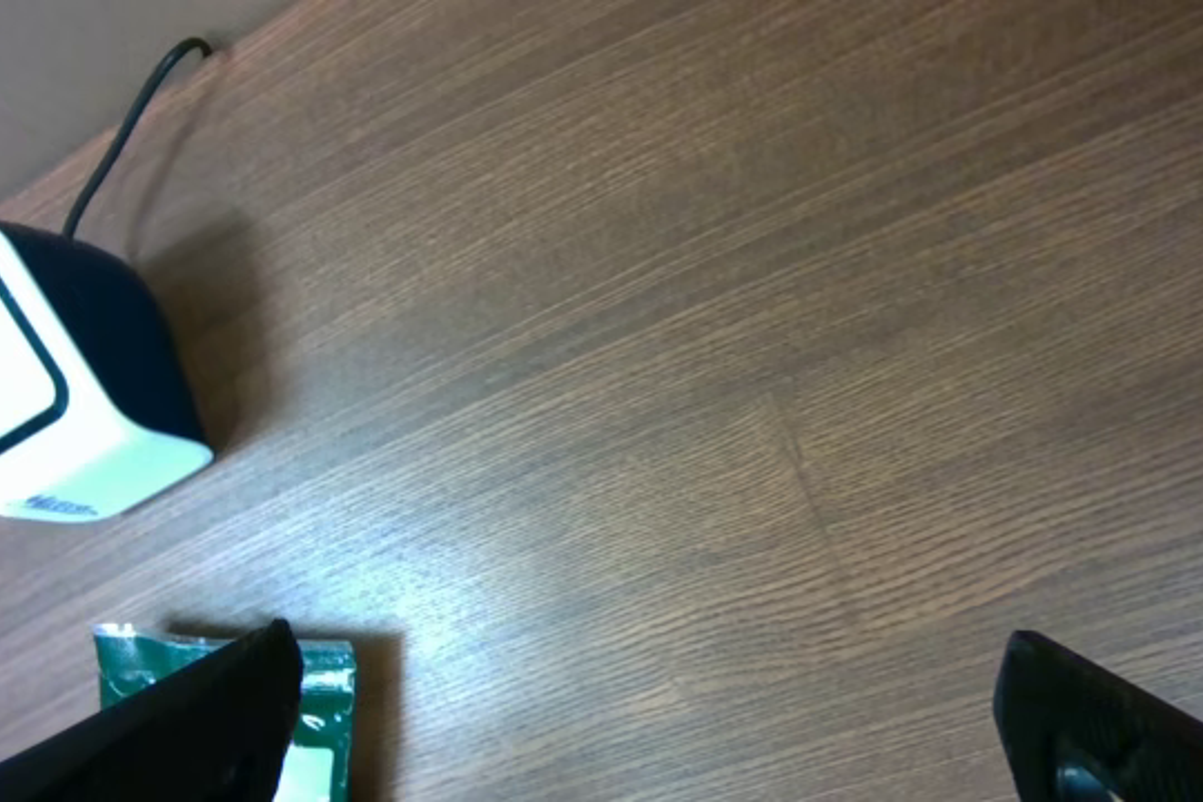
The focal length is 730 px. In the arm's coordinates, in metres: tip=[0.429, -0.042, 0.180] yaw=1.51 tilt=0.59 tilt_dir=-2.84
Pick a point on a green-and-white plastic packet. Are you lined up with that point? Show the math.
Green-and-white plastic packet: at (143, 656)
Going straight down, the gripper lands at: (764, 548)
Offset right in the picture ≈ -0.281 m
Offset up in the picture ≈ -0.057 m
Picture right, in the arm's axes = (cos(yaw), sin(yaw)) = (cos(1.51), sin(1.51)) = (0.061, 0.998)
Picture up, in the arm's axes = (-sin(yaw), cos(yaw)) = (-0.998, 0.061)
Move = offset right × picture right + offset up × picture up = -0.281 × (0.061, 0.998) + (-0.057) × (-0.998, 0.061) = (0.040, -0.284) m
Goal = tip + move = (0.429, -0.042) + (0.040, -0.284) = (0.469, -0.326) m
Distance to move = √(0.040² + (-0.284)²) = 0.287 m
Lined up (within 0.02 m)? 0.287 ≥ 0.02, so no
